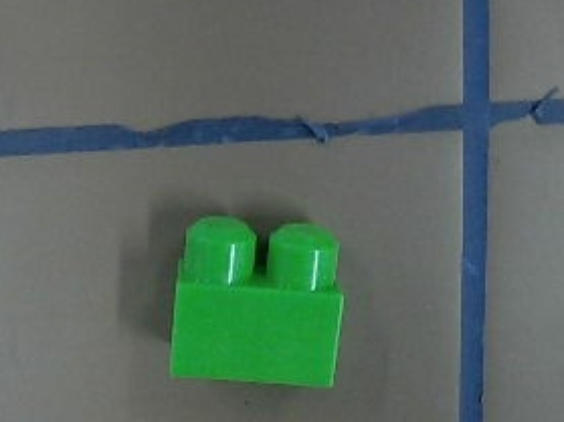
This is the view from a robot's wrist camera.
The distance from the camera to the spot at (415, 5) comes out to 35.4 centimetres.
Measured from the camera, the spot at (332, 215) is 37.2 centimetres away.
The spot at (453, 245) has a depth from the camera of 37.9 centimetres.
